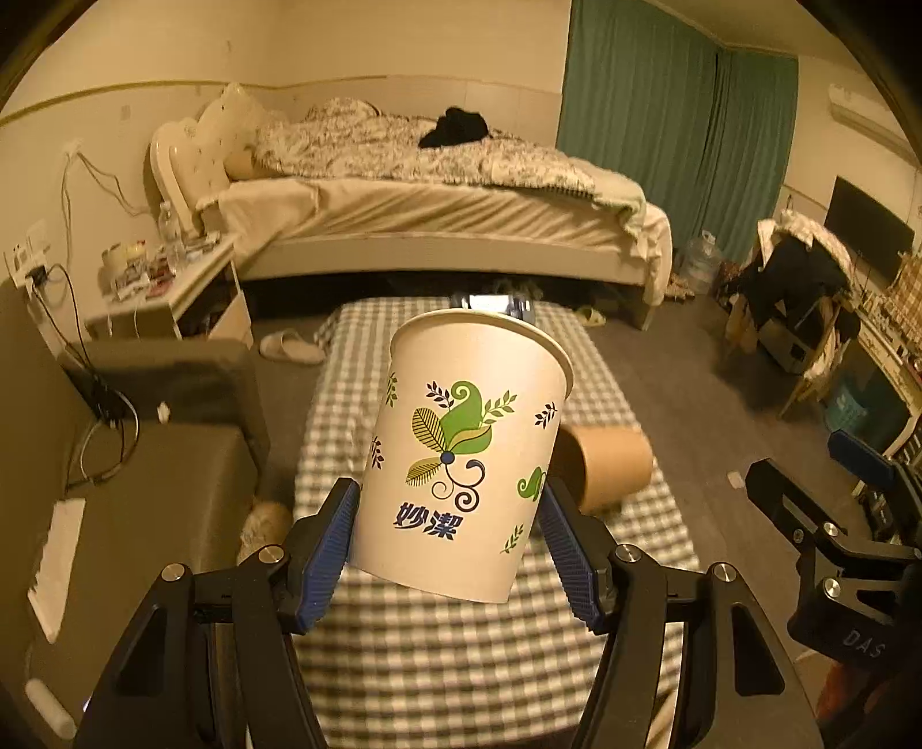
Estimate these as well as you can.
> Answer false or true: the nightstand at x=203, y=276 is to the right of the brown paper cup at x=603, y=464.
false
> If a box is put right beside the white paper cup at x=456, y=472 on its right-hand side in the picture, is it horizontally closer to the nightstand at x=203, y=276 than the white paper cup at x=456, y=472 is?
no
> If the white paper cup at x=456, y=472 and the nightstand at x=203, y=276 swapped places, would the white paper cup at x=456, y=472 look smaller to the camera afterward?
yes
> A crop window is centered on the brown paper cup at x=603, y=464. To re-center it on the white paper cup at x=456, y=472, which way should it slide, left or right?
left
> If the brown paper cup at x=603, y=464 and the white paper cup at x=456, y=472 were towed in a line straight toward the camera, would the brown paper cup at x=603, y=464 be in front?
no
